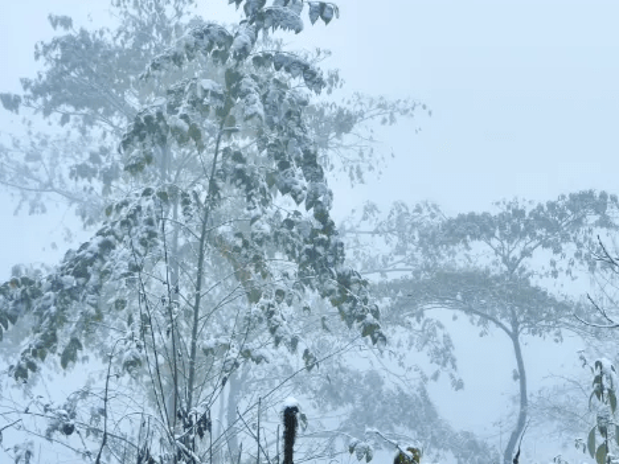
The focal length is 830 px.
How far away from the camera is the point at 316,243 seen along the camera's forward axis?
5.61 meters

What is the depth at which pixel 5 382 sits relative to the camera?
52.3 ft

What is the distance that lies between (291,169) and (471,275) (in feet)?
33.5

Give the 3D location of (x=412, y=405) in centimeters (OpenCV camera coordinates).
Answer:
(192, 323, 1548)

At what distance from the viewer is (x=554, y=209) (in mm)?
15914

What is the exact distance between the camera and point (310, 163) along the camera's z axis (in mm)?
5364

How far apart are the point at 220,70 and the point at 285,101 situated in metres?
8.27

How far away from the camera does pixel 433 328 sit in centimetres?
1625

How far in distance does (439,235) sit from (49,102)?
756 centimetres

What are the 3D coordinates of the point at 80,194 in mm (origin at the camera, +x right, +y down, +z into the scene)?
(-4484, -752, 17082)

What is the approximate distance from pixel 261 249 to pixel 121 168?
31.0 ft

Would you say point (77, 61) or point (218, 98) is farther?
point (77, 61)

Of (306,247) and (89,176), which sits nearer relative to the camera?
(306,247)

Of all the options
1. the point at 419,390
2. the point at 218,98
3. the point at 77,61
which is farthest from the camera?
the point at 419,390

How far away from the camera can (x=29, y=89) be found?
46.7 feet

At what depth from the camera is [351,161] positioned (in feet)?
49.2

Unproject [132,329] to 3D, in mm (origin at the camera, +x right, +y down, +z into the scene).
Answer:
(-1072, 598, 5325)

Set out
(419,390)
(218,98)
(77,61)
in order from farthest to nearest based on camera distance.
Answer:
(419,390) > (77,61) > (218,98)

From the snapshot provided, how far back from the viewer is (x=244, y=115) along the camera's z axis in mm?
5014

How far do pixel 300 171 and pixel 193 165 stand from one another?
317 inches

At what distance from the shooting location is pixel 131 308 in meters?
6.12

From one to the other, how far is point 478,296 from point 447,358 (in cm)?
163

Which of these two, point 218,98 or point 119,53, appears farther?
point 119,53
